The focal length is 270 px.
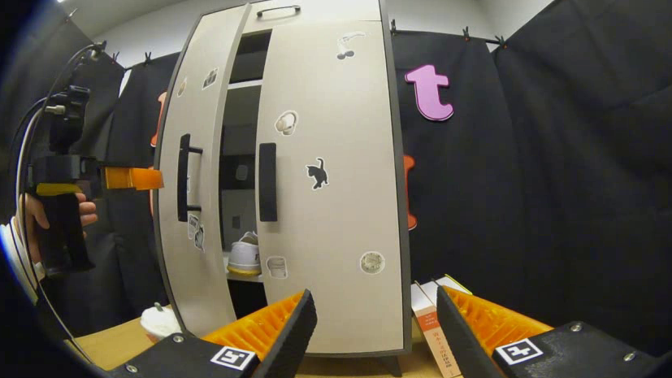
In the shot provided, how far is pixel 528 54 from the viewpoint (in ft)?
2.43

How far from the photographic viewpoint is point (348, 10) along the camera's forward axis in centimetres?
49.9

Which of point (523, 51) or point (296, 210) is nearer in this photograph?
point (296, 210)

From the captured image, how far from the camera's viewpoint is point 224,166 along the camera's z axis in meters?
0.82

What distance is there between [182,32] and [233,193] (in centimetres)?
169.3

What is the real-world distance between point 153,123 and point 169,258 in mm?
804

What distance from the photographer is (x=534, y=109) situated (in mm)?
760

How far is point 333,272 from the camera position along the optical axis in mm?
444

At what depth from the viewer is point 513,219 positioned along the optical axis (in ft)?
2.76

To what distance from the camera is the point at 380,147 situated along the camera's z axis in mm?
455

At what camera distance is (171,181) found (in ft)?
1.50

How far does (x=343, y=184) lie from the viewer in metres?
0.45

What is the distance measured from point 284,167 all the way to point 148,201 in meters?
0.86

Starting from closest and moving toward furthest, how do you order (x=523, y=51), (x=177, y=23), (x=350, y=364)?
(x=350, y=364)
(x=523, y=51)
(x=177, y=23)

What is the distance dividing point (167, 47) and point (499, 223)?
94.41 inches

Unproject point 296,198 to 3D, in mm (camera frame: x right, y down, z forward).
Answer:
(-69, 20, 454)

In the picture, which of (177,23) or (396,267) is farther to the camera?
(177,23)

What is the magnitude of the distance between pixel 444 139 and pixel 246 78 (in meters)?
0.77

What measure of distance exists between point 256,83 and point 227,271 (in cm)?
48.7

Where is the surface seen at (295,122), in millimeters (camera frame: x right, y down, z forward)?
(-78, -138, 464)

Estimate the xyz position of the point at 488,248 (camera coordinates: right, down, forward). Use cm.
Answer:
(57.4, 27.3, 85.0)

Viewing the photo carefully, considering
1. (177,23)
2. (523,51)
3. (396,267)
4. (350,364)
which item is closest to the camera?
(396,267)

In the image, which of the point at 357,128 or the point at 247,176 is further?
the point at 247,176
